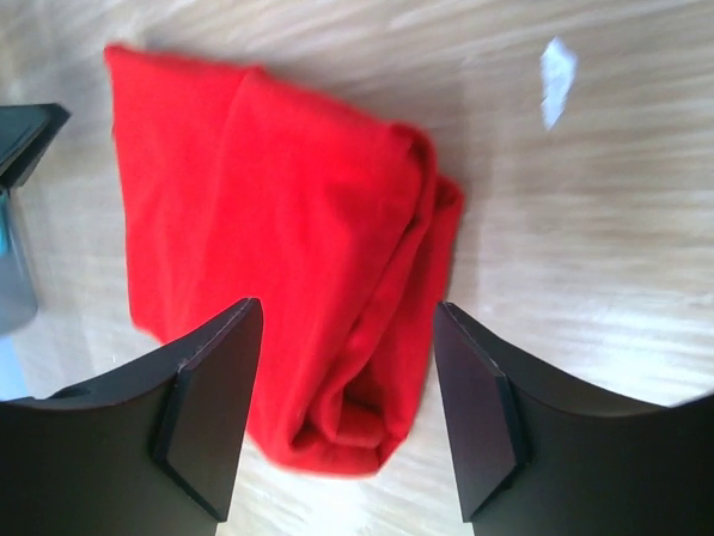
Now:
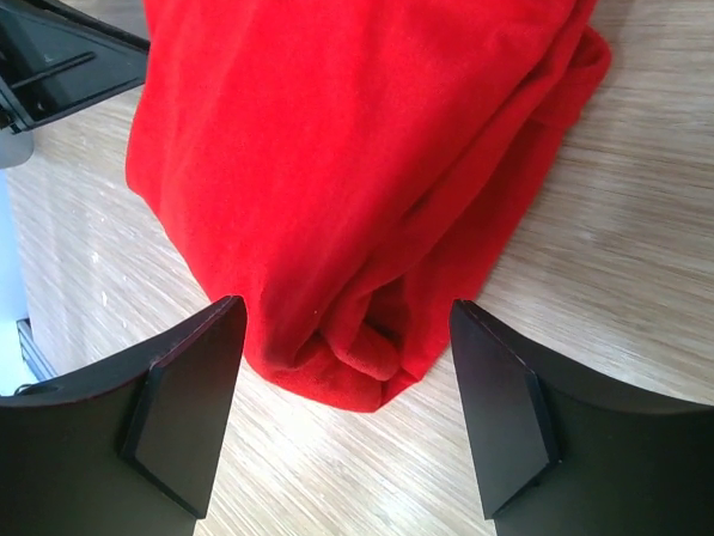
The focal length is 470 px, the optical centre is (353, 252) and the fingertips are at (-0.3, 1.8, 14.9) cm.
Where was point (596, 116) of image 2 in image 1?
[465, 230]
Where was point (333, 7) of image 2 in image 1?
[272, 187]
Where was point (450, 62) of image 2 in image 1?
[357, 222]
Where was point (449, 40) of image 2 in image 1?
[353, 206]
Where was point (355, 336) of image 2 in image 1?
[339, 421]
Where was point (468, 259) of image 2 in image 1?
[412, 341]
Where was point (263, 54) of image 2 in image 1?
[230, 226]
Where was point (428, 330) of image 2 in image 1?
[401, 398]
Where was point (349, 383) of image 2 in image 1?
[348, 456]
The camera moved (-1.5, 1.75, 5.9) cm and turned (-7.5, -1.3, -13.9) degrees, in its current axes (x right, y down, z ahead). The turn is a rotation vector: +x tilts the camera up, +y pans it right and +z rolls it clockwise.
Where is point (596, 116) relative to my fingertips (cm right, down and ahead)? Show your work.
Same point in image 1: (465, 230)
Lens distortion: small
Without the rotation = (465, 230) rotated by (7.5, 1.3, 13.9) degrees = (487, 197)
Shift in x = 487 - 596 = -109 px
Pixels from centre = 487 - 353 = 134 px
Depth = (focal length · move right - pixels from centre · move ahead) / shift = (470 · (-1.5) - 134 · 5.9) / (-109) = (-705 - 790.6) / (-109) = -1495.6 / (-109) = 13.7 cm
Right of the camera = (x - centre x) · depth / focal length = (596 - 353) · 13.7 / 470 = 7.1 cm
Down from the camera = (y - centre y) · depth / focal length = (116 - 252) · 13.7 / 470 = -4.0 cm
From the fingertips = (right, down, depth) - fingertips = (7.1, -4.0, 13.7) - (-0.3, 1.8, 14.9) = (7.4, -5.8, -1.2) cm
Is that point where the fingertips would close? no
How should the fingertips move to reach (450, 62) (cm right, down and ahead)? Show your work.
Same point in image 1: (357, 222)
Lens distortion: small
Without the rotation = (357, 222) rotated by (7.5, 1.3, 13.9) degrees = (382, 163)
Shift in y = 163 - 62 = 101 px
Pixels from centre = 163 - 252 = -89 px
Depth = (focal length · move down - pixels from centre · move ahead) / shift = (470 · 1.75 - (-89) · 5.9) / 101 = (822.5 - (-525.1)) / 101 = 1347.6 / 101 = 13.3 cm
Right of the camera = (x - centre x) · depth / focal length = (450 - 353) · 13.3 / 470 = 2.7 cm
Down from the camera = (y - centre y) · depth / focal length = (62 - 252) · 13.3 / 470 = -5.4 cm
From the fingertips = (right, down, depth) - fingertips = (2.7, -5.4, 13.3) - (-0.3, 1.8, 14.9) = (3.0, -7.2, -1.6) cm
Is that point where the fingertips would close? no
